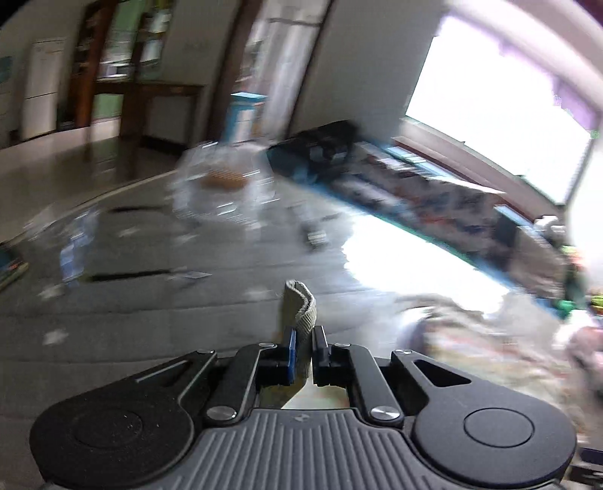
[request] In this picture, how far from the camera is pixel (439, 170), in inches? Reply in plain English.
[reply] Pixel (439, 170) appears at a camera distance of 72.3 in.
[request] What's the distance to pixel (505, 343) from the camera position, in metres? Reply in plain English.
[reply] The camera is separated from pixel (505, 343) by 0.363 m.
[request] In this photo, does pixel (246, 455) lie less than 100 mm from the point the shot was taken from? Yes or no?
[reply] Yes.
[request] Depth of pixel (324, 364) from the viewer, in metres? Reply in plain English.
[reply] Measured from the camera, pixel (324, 364) is 0.099 m away.
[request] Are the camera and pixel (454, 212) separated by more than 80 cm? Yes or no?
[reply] Yes.
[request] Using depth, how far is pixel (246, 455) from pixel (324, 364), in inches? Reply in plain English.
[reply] Straight-line distance, pixel (246, 455) to pixel (324, 364): 2.2 in.
